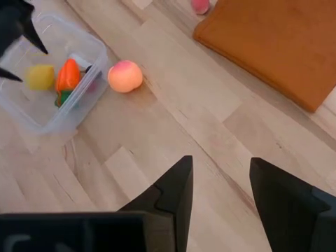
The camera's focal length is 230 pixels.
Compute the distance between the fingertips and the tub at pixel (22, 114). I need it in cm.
36.8
